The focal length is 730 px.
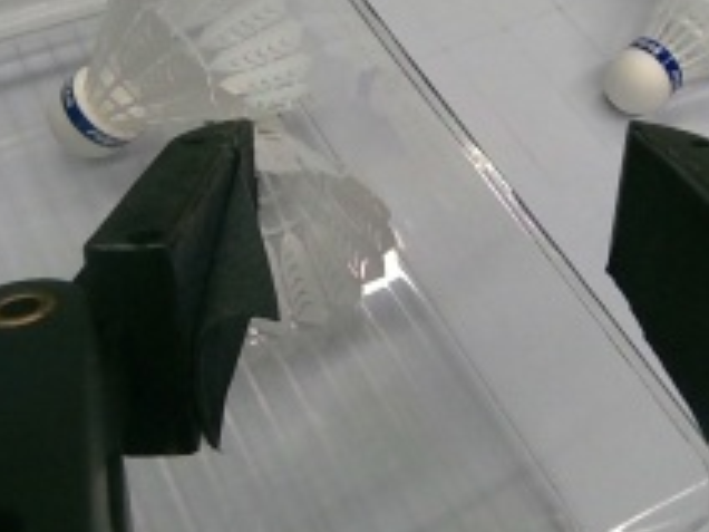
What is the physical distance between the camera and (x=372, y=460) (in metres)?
0.209

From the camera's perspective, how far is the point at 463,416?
0.217 metres

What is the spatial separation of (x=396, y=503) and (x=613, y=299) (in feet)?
0.325

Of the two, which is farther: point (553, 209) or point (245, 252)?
point (553, 209)

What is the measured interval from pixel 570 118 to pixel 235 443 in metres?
0.172

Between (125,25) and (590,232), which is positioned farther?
(590,232)

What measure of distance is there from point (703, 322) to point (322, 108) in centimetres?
19.8

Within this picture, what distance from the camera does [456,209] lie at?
25.2 cm

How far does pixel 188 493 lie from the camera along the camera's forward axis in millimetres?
201

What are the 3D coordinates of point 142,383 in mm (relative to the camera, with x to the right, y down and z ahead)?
(-24, 13, 84)

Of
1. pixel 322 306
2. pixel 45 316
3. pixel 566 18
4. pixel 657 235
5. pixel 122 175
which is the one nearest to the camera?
pixel 45 316

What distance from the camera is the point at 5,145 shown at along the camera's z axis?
24.8 centimetres

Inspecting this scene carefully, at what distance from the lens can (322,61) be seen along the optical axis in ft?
0.914

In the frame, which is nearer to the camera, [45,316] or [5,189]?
[45,316]

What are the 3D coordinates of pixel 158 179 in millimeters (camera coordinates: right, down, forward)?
(-25, -11, 95)

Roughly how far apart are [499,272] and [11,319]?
18.5 centimetres

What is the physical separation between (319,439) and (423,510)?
1.37 inches

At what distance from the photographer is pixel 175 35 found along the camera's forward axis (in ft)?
0.583

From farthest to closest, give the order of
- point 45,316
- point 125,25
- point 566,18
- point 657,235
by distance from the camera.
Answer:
1. point 566,18
2. point 125,25
3. point 657,235
4. point 45,316

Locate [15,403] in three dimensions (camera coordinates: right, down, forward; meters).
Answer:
(-0.029, 0.012, 0.065)

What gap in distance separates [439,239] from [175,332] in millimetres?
171

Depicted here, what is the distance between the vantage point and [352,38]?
28.5 centimetres

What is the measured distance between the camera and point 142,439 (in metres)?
0.087
